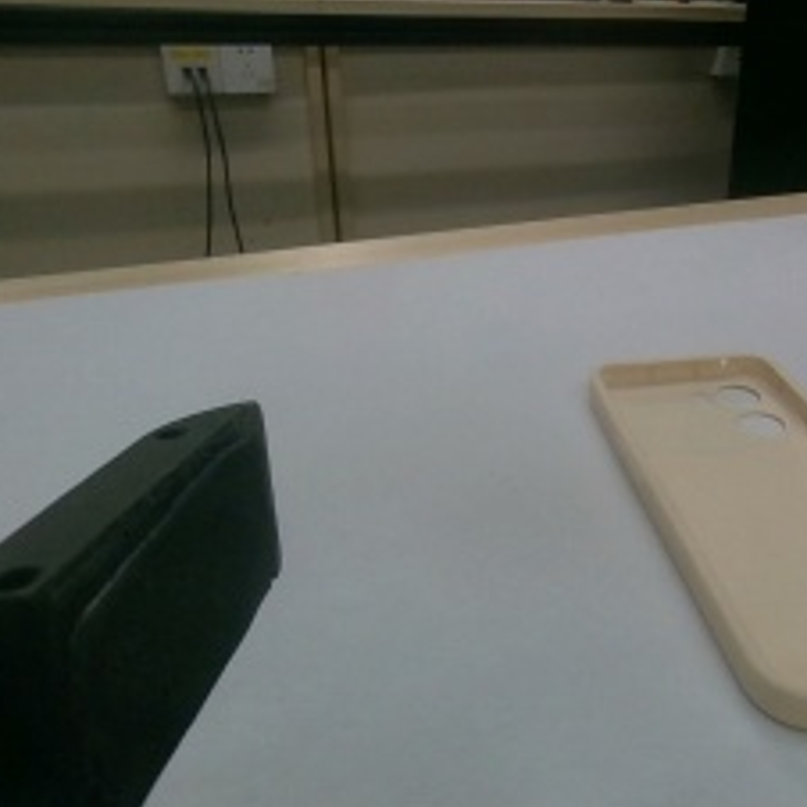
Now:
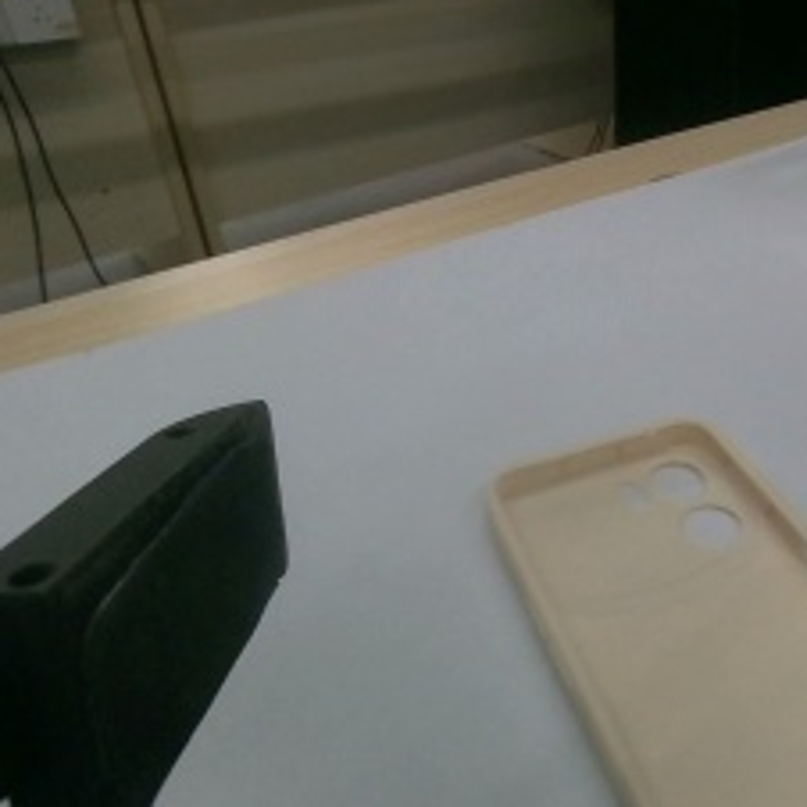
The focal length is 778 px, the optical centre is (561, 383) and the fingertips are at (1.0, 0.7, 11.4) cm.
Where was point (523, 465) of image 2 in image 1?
[621, 363]
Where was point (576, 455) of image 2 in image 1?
[662, 364]
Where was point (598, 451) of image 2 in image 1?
[679, 366]
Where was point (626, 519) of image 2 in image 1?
[696, 411]
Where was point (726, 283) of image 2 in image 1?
[802, 288]
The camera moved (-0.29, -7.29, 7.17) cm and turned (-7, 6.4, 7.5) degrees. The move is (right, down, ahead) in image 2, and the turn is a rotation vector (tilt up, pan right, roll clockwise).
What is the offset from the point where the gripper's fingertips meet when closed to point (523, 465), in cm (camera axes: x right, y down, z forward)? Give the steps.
In image 1: (621, 363)
Lens distortion: small
Corrected for the turn = (621, 363) rotated by (7, -6.4, -7.5) degrees = (525, 265)
Disparity in y = 265 - 465 = -200 px
Pixels from centre = 265 - 383 = -118 px
Depth = (focal length * move down - pixels from centre * move ahead) / disparity = (778 * (-7.29) - (-118) * 7.17) / (-200) = (-5671.62 - (-846.06)) / (-200) = -4825.56 / (-200) = 24.1 cm
Right of the camera = (x - centre x) * depth / focal length = (523 - 561) * 24.1 / 778 = -1.2 cm
Down from the camera = (y - centre y) * depth / focal length = (465 - 383) * 24.1 / 778 = 2.5 cm
From the fingertips = (right, down, depth) - fingertips = (-1.2, 2.5, 24.1) - (1.0, 0.7, 11.4) = (-2.2, 1.8, 12.7) cm
If I closed now, would that point be between the fingertips? no
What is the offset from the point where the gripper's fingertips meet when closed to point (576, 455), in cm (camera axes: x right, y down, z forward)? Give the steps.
In image 1: (662, 364)
Lens distortion: small
Corrected for the turn = (662, 364) rotated by (7, -6.4, -7.5) degrees = (566, 261)
Disparity in y = 261 - 455 = -194 px
Pixels from centre = 261 - 383 = -122 px
Depth = (focal length * move down - pixels from centre * move ahead) / disparity = (778 * (-7.29) - (-122) * 7.17) / (-194) = (-5671.62 - (-874.74)) / (-194) = -4796.88 / (-194) = 24.7 cm
Right of the camera = (x - centre x) * depth / focal length = (576 - 561) * 24.7 / 778 = 0.5 cm
Down from the camera = (y - centre y) * depth / focal length = (455 - 383) * 24.7 / 778 = 2.3 cm
From the fingertips = (right, down, depth) - fingertips = (0.5, 2.3, 24.7) - (1.0, 0.7, 11.4) = (-0.5, 1.6, 13.3) cm
If I closed now, would that point be between the fingertips? no
